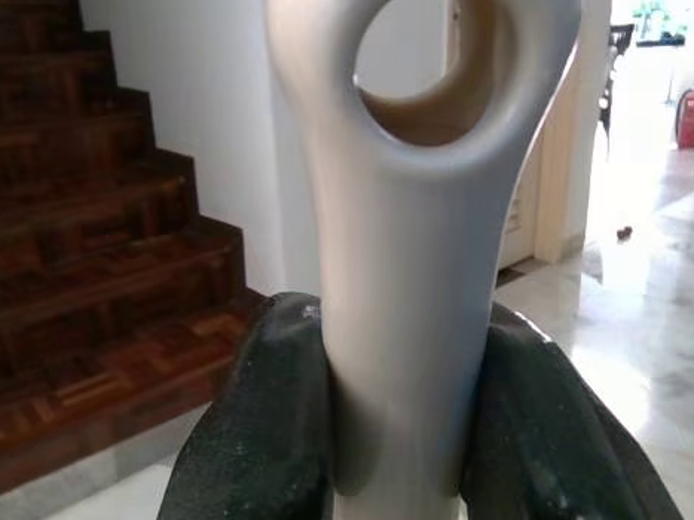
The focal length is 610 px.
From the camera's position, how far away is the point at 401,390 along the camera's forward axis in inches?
2.81

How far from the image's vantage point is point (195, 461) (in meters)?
0.061

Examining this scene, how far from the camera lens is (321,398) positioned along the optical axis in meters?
0.068

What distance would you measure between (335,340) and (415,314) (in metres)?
0.012

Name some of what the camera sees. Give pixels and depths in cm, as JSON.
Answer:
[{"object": "broom handle", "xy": [412, 222], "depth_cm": 6.1}]

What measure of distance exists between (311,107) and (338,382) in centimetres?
3.4

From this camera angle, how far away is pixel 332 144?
0.061m

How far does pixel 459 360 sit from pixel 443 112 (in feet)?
0.094

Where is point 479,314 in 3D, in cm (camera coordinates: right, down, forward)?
(1.5, 0.6, 6.9)

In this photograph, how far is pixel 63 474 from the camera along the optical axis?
109.4cm

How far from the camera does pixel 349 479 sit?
0.081 meters

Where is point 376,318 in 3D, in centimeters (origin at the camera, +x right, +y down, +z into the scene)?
(0.3, 0.7, 6.7)

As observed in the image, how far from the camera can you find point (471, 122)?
2.58 inches

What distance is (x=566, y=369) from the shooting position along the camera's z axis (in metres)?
0.070
